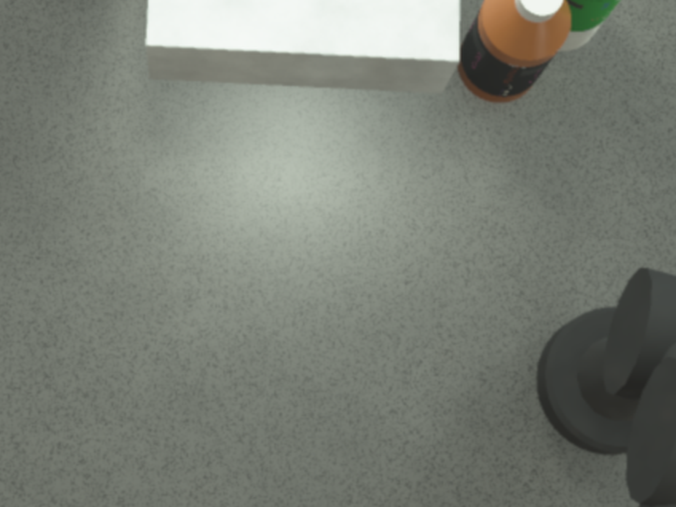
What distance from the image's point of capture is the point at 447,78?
100.2cm

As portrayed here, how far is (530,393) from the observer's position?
0.992 metres

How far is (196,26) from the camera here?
3.117 ft

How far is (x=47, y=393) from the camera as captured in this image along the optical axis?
956 mm

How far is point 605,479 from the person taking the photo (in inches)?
38.76

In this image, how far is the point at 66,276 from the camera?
3.198 feet

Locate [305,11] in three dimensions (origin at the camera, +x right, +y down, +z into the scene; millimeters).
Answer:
(-24, -174, 961)

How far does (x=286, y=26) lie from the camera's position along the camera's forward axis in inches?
37.67

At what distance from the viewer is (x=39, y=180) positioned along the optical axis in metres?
0.988

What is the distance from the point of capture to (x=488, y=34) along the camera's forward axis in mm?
946
